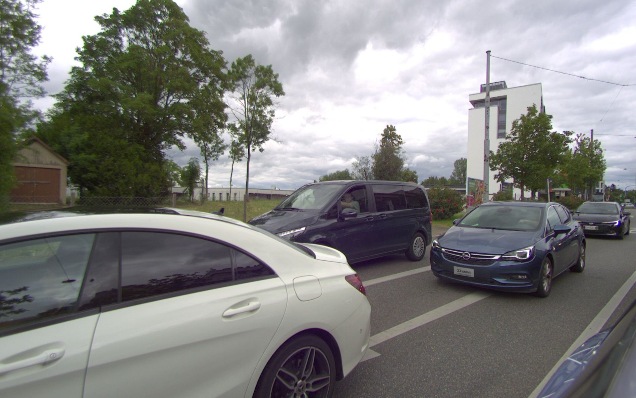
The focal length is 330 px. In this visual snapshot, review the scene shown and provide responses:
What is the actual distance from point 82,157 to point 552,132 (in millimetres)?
32863

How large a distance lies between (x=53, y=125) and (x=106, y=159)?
3.62m

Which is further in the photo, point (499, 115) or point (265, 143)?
point (499, 115)

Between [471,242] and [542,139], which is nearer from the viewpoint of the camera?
[471,242]

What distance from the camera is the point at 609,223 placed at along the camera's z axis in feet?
41.4

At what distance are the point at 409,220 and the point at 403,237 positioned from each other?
0.41m

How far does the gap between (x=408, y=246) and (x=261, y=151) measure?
26494 millimetres

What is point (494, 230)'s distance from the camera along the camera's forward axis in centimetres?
555

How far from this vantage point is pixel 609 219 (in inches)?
497

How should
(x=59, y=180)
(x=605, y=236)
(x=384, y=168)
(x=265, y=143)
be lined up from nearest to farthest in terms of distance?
(x=605, y=236), (x=59, y=180), (x=265, y=143), (x=384, y=168)

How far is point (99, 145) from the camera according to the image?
20.7 metres

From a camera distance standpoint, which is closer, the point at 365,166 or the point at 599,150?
the point at 599,150

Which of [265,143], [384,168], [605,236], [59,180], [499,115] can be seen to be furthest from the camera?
[499,115]

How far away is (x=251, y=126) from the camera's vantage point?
33.1 metres

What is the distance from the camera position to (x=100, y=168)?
2048cm

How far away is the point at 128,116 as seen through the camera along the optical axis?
70.0 ft

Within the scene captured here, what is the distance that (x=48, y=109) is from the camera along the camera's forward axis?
18516 millimetres

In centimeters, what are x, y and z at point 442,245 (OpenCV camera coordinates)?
(222, 83, 565)

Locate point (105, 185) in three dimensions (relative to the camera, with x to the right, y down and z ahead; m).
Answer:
(-13.40, -0.60, 21.12)

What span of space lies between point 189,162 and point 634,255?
26.3 meters

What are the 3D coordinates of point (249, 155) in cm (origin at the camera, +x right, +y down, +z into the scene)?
(-650, -385, 3313)

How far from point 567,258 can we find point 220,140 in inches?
1465

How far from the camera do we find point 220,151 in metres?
38.5
